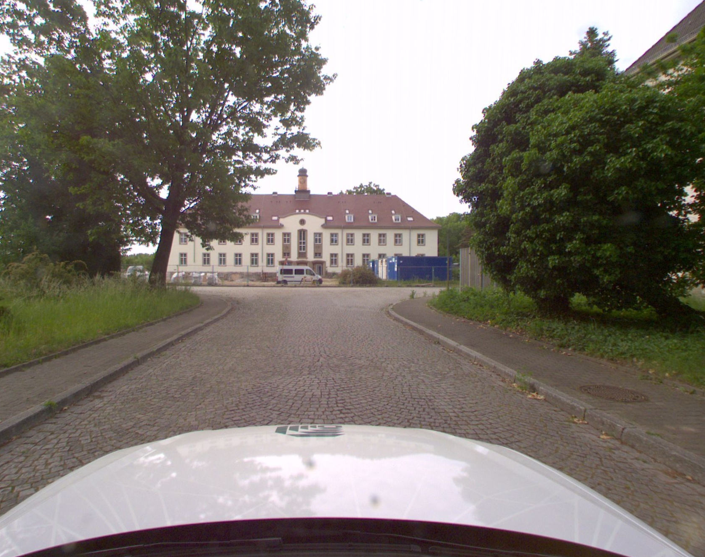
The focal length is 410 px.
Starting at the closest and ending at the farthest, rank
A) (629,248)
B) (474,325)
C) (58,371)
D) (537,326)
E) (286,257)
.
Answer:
(58,371) → (629,248) → (537,326) → (474,325) → (286,257)

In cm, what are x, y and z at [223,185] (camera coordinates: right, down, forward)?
(-537, -377, 1622)

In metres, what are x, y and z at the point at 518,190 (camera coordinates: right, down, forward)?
(3.40, -1.83, 9.04)

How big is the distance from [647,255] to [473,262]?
12714mm

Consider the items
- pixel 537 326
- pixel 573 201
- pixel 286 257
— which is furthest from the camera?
pixel 286 257

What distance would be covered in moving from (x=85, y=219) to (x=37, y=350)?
17138 mm

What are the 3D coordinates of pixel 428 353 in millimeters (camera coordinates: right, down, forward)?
(1367, 1385, 7915)

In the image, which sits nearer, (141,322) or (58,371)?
(58,371)

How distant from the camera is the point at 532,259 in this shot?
9455mm

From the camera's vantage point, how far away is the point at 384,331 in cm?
1071

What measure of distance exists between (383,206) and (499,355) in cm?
7486

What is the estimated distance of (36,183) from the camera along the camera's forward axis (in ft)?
72.9

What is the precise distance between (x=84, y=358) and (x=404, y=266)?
40324mm

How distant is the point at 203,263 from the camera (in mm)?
72395

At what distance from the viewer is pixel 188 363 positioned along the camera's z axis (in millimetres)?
6629

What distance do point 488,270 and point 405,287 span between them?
82.4ft

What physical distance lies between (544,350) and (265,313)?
9327 mm

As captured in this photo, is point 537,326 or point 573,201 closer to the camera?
point 573,201

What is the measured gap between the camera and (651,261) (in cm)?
881

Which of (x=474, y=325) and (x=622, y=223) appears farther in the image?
(x=474, y=325)

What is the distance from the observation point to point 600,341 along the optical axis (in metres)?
7.72

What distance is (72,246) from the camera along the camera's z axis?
20.2 meters

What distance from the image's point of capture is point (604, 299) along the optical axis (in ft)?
30.5
